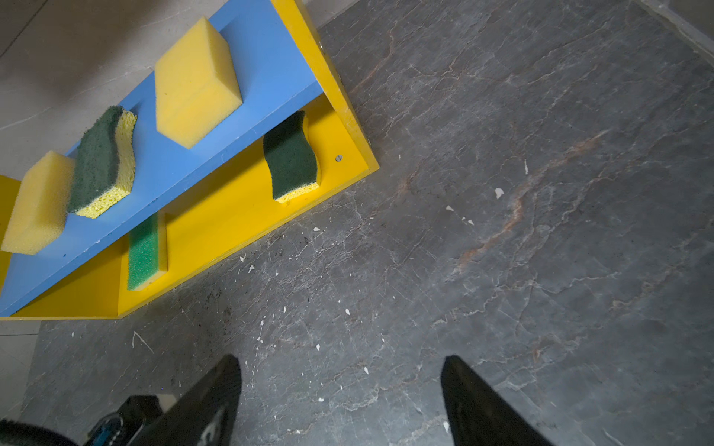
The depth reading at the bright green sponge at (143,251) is 41 centimeters.
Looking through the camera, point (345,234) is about 31 centimeters away.
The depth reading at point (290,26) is 16 centimeters.
